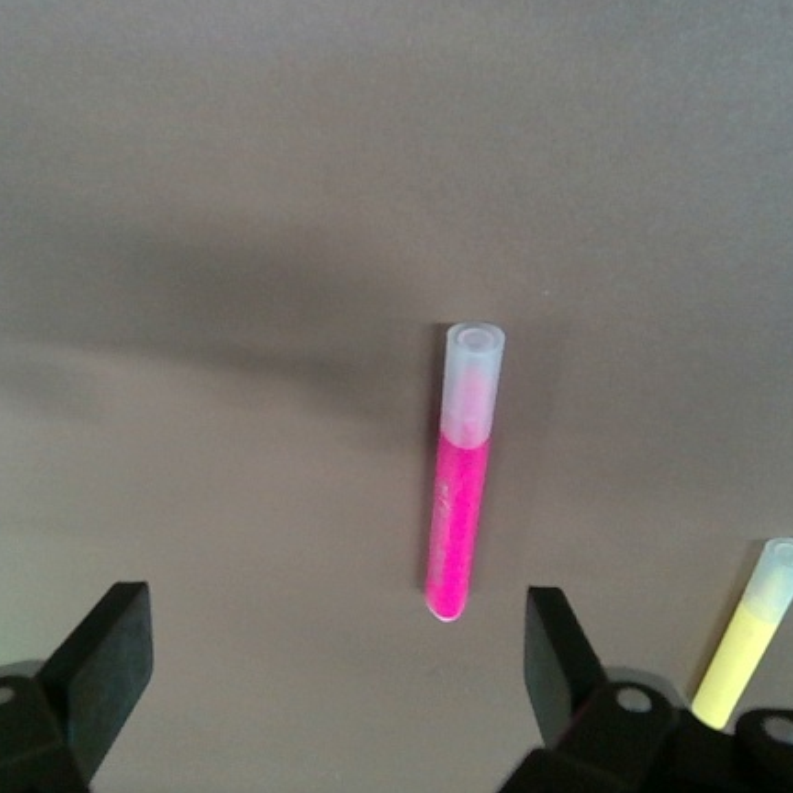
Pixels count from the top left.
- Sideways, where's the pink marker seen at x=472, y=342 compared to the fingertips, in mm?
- Right by 36 mm.
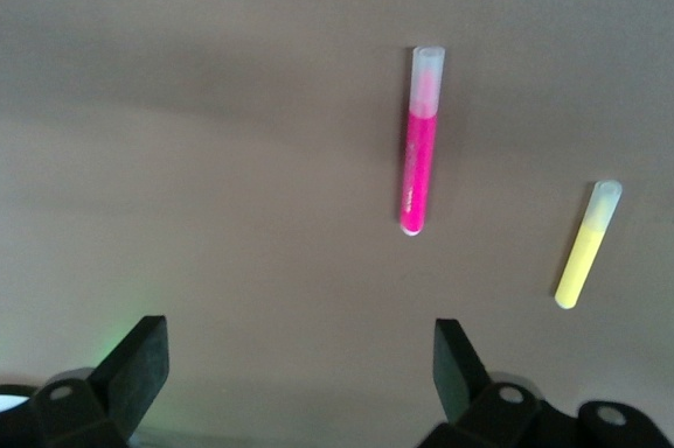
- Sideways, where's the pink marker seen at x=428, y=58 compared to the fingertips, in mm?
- Right by 60 mm.
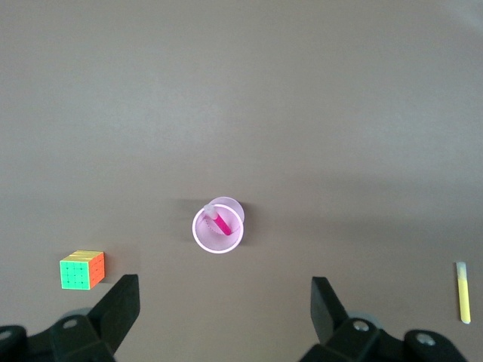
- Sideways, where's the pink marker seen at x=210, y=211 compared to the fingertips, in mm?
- Left by 53 mm.
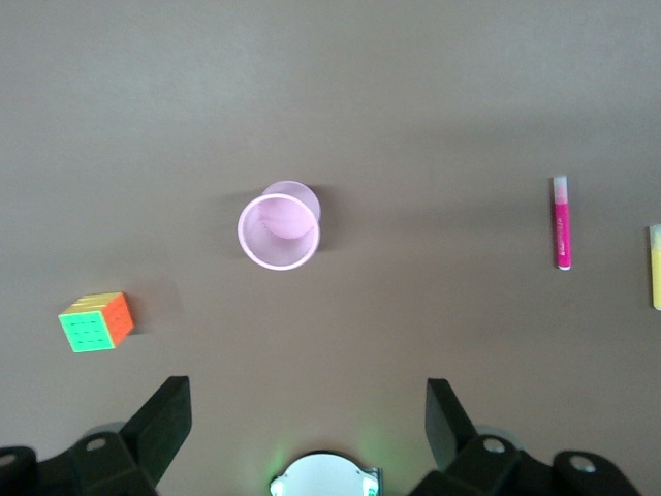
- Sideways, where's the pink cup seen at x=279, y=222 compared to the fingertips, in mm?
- Left by 63 mm.
